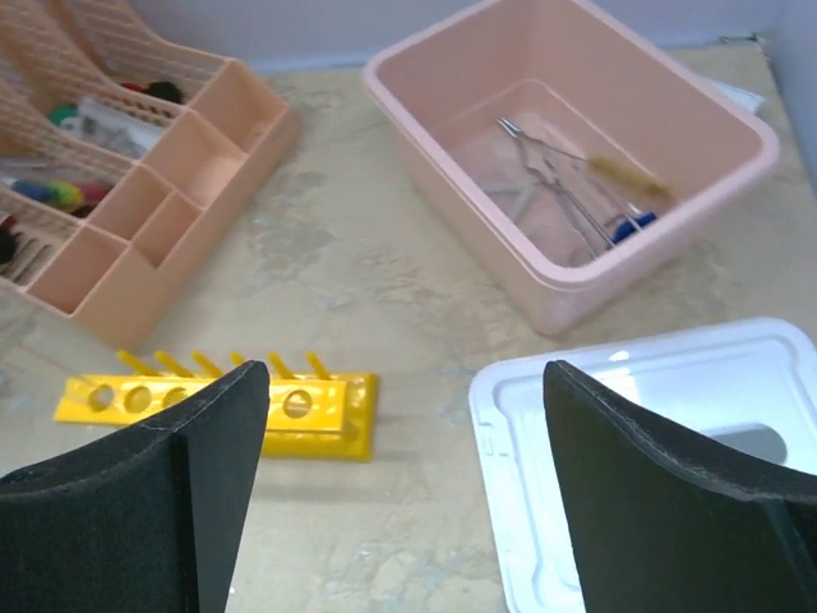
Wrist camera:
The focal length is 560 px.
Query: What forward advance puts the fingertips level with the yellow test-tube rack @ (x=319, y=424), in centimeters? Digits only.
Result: 10.4
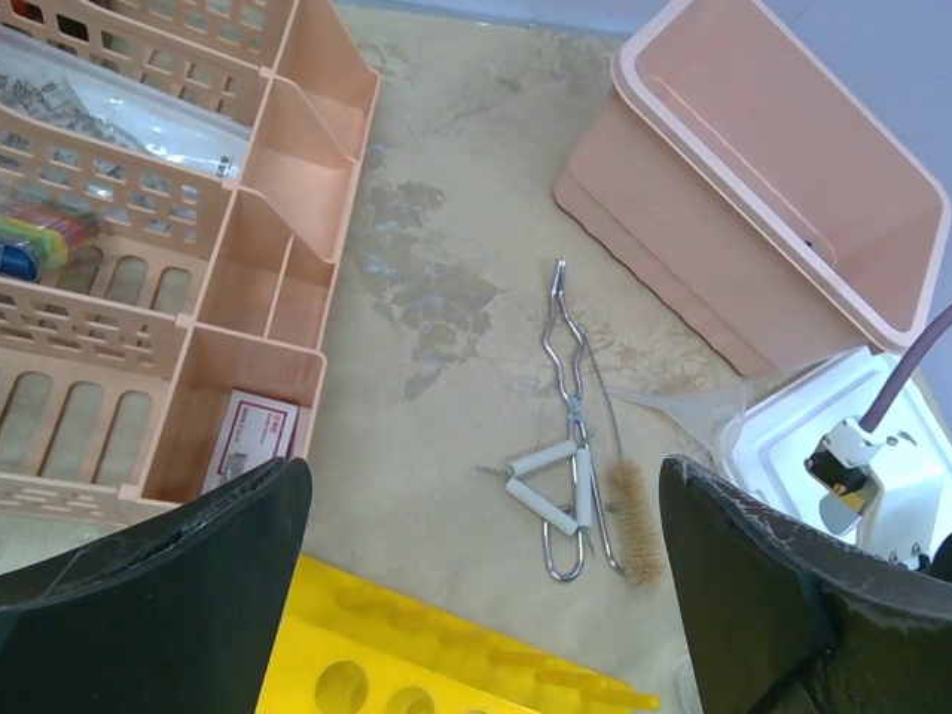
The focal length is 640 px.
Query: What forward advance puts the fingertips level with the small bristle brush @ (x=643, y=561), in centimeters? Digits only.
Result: 11.9
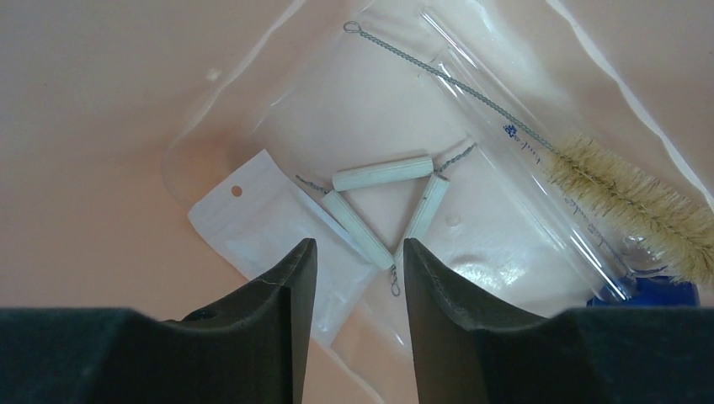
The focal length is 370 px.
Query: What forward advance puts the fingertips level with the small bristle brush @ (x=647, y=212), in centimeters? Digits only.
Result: 2.0
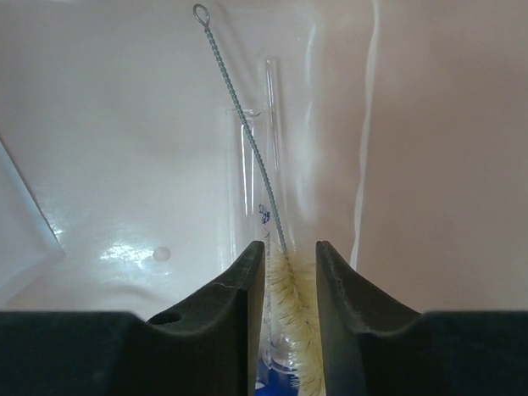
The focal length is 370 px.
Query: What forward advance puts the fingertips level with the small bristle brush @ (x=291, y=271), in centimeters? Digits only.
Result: 1.6
